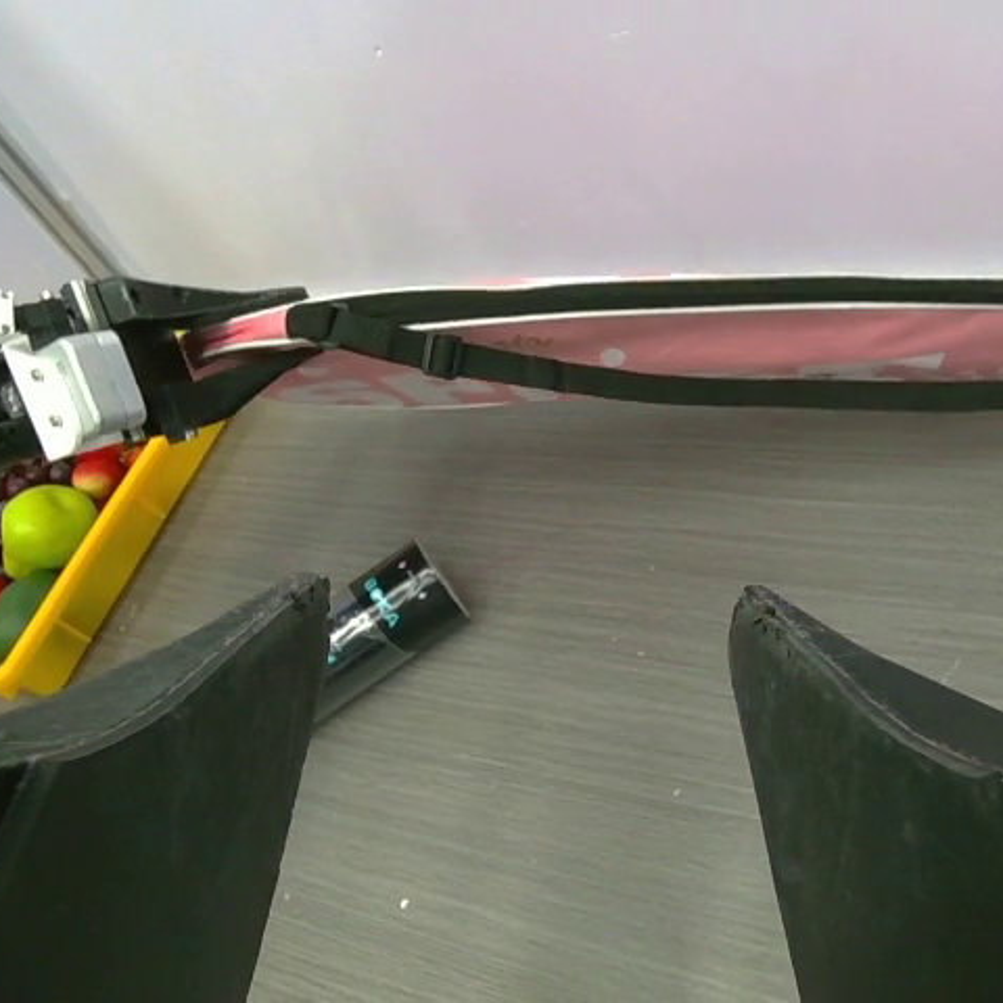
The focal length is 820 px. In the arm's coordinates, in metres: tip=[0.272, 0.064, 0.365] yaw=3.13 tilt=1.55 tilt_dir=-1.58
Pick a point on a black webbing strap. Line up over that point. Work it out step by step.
Black webbing strap: pixel (437, 354)
Where the gripper would land: (743, 954)
Error right in the picture ≈ -0.093 m
Error up in the picture ≈ 0.244 m
Picture right, in the arm's axes = (cos(yaw), sin(yaw)) = (cos(3.13), sin(3.13)) = (-1.000, 0.012)
Picture up, in the arm's axes = (-sin(yaw), cos(yaw)) = (-0.012, -1.000)
Move = error right × picture right + error up × picture up = -0.093 × (-1.000, 0.012) + 0.244 × (-0.012, -1.000) = (0.090, -0.245) m
Goal = tip + move = (0.272, 0.064) + (0.090, -0.245) = (0.362, -0.181) m
Length of the move = √(0.090² + (-0.245)²) = 0.261 m
Lined up already (within 0.02 m)? 0.261 ≥ 0.02, so no
